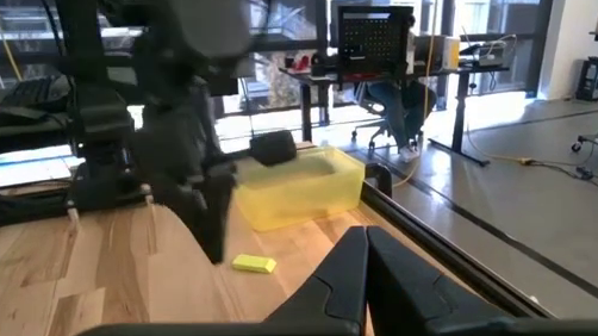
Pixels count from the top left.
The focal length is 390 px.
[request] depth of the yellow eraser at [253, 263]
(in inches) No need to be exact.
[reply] 18 in
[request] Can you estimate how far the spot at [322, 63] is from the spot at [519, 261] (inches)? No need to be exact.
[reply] 63 in
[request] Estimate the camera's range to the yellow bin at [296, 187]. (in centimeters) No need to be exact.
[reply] 53 cm
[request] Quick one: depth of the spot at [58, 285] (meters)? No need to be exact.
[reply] 0.45 m
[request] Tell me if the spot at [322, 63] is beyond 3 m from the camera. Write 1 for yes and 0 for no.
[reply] 0
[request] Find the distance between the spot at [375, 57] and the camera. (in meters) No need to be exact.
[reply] 2.32 m
